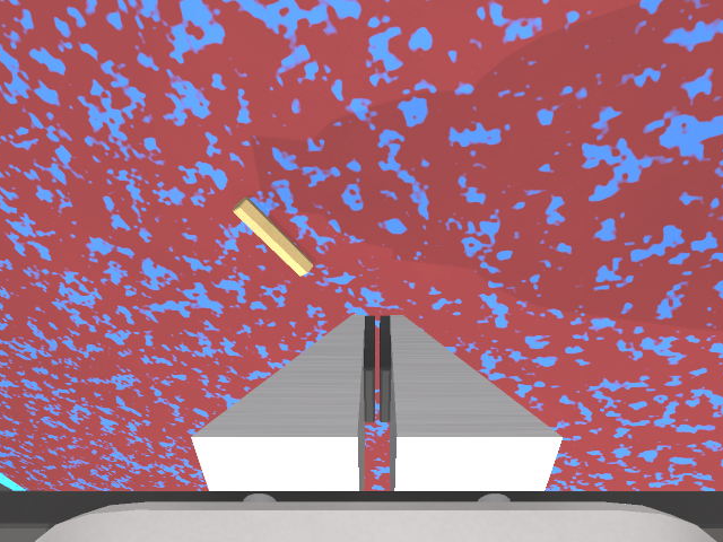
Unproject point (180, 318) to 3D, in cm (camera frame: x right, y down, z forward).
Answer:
(-8.1, 2.1, 24.5)

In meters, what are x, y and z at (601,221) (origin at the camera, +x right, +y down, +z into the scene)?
(0.074, -0.015, 0.163)

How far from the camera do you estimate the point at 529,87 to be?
0.462 ft

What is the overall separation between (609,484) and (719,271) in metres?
0.143

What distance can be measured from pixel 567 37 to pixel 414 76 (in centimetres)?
4.0

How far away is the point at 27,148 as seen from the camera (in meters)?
0.195

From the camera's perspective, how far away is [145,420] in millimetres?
321

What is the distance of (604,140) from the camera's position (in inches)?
5.74

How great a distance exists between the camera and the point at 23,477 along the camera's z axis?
0.433 m

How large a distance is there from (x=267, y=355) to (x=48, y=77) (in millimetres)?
137

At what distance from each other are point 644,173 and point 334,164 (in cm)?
9.1

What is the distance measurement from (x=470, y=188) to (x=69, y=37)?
127 millimetres

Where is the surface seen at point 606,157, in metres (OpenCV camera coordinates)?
(0.069, -0.032, 0.149)

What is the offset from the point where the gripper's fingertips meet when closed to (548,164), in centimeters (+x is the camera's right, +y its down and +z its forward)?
(5.0, -4.8, 2.7)

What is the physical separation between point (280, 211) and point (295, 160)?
0.074ft

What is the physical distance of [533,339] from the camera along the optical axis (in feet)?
0.670

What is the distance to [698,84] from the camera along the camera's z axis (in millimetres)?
131

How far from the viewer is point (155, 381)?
287 mm

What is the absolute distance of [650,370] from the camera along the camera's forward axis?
0.663 feet
